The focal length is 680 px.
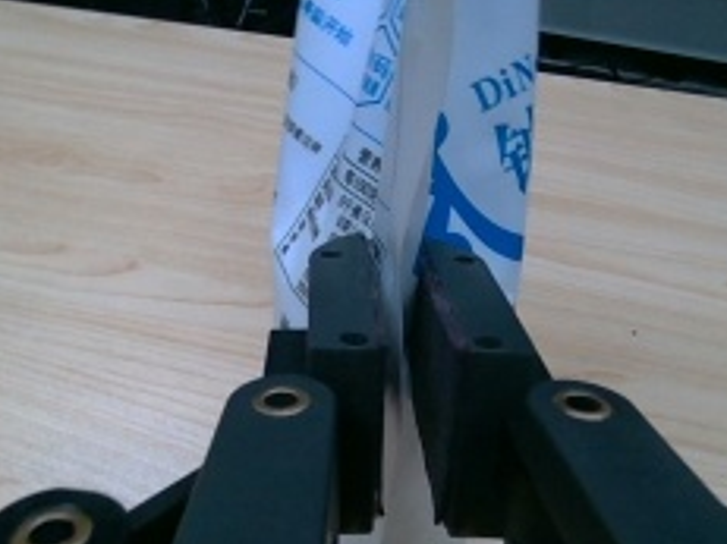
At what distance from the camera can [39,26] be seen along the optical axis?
0.441 metres

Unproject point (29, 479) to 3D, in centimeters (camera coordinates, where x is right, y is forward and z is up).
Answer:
(-9.4, 18.6, -5.9)

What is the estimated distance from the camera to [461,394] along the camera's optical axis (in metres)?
0.077

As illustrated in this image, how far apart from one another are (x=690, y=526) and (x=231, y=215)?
25.1cm

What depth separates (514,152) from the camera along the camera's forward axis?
0.396 ft

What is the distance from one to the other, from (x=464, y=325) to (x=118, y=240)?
222mm

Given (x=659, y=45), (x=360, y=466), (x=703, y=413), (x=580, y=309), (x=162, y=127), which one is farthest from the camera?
(x=659, y=45)

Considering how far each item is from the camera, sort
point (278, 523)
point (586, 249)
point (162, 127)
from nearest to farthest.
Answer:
point (278, 523) < point (586, 249) < point (162, 127)

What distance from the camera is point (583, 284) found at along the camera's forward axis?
26.3cm

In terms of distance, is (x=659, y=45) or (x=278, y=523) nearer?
(x=278, y=523)

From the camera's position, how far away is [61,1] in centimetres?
130.4

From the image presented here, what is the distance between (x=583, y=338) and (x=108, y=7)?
136.2 centimetres

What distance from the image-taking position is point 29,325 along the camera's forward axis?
232 millimetres

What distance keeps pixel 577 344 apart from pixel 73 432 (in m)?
0.167

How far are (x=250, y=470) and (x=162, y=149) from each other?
29.1 centimetres

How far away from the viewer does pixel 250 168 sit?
316 mm

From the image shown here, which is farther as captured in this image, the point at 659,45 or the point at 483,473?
the point at 659,45

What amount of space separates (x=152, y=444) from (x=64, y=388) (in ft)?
0.126

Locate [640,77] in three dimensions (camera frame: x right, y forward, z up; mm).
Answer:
(592, 1483, 419)

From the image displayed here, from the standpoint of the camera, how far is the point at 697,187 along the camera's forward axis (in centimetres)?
32.0

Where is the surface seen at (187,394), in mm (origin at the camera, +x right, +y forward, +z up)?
(-56, 213, -39)

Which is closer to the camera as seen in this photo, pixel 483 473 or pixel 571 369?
pixel 483 473

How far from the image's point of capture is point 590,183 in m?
0.318
